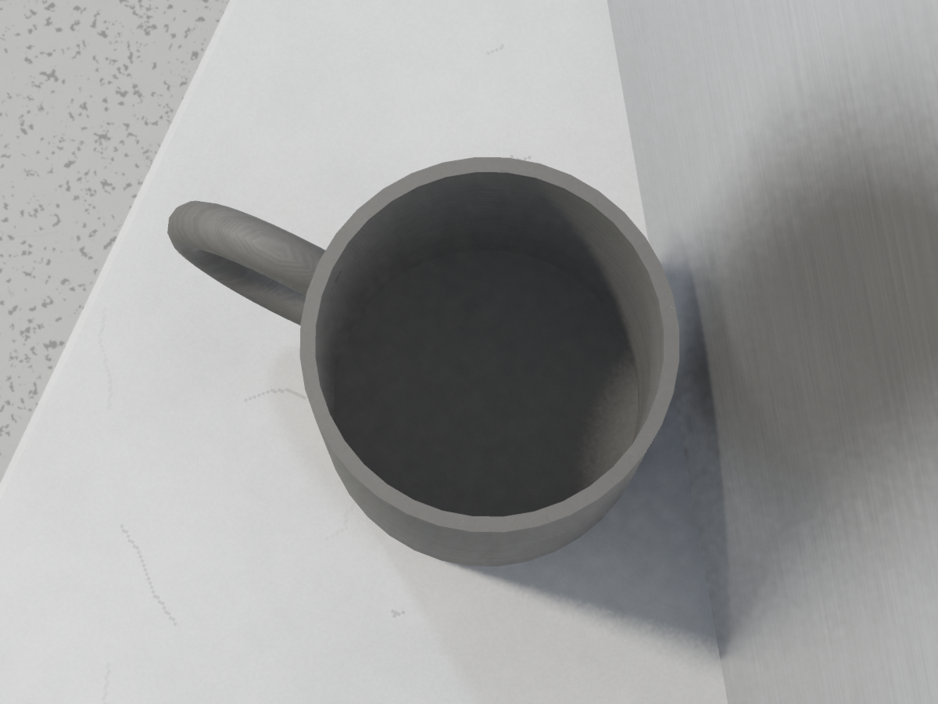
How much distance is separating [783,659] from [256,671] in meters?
0.15

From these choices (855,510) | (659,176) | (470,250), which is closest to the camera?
(855,510)

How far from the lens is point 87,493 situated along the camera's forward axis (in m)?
0.62

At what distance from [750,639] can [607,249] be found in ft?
0.28

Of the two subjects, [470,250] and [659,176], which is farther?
[470,250]

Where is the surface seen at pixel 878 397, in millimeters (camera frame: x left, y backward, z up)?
(-53, -357, -6)

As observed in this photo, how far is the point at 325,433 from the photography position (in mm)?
534

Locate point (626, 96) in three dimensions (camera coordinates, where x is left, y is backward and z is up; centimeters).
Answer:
(-3.6, -62.5, 5.8)

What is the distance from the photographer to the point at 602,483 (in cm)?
53.3

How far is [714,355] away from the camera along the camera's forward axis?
533 millimetres

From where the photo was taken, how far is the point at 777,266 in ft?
1.41

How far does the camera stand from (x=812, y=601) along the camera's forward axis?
44.8cm

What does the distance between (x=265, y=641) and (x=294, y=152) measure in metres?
0.11

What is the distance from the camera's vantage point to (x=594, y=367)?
61.8 centimetres

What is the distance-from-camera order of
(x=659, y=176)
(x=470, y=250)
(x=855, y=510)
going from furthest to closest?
(x=470, y=250) > (x=659, y=176) > (x=855, y=510)

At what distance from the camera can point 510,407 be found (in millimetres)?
616

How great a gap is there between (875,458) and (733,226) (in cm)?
11.3

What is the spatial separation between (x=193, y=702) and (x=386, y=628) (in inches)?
1.79

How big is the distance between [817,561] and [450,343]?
0.20m

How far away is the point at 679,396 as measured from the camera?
0.61 m

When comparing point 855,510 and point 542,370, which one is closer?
point 855,510

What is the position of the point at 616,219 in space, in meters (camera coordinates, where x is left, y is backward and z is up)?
(-0.029, -0.541, 0.026)
